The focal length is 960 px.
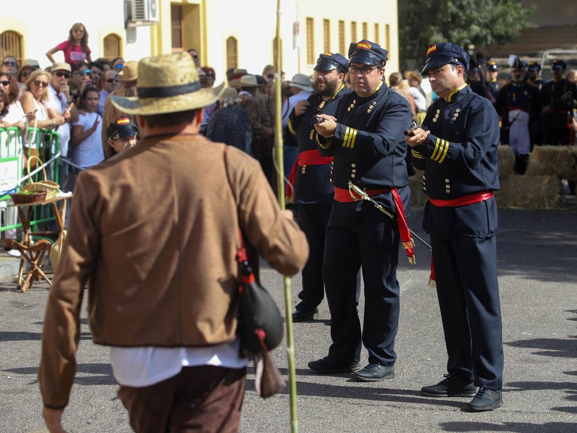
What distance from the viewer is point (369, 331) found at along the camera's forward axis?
609cm

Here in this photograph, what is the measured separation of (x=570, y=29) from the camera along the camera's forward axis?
63.6 metres

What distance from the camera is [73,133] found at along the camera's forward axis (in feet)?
36.6

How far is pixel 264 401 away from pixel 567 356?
2.23 meters

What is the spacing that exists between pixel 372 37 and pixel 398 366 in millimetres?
38796

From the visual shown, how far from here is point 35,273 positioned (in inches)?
353

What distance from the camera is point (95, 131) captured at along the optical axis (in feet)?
36.8

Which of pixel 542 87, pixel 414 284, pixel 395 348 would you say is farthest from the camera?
pixel 542 87

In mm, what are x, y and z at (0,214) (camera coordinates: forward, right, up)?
(9982, -2984, 22)

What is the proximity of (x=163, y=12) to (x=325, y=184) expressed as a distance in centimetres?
2103

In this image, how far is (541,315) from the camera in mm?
7811

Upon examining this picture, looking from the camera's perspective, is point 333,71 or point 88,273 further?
point 333,71

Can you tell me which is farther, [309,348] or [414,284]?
[414,284]

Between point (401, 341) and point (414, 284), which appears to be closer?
point (401, 341)

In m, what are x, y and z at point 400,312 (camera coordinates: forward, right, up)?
(7.98, 0.93, -0.79)

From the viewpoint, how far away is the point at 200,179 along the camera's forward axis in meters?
3.04

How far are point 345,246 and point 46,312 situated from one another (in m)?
3.25

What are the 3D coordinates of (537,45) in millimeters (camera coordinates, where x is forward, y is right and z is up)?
(63146, 16335, 11222)

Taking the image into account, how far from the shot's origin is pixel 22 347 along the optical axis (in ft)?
22.7

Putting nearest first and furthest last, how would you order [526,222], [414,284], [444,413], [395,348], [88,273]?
[88,273], [444,413], [395,348], [414,284], [526,222]

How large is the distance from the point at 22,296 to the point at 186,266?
6.05 metres

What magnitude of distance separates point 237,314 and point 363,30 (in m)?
40.6

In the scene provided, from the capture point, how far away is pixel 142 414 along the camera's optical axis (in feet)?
10.2
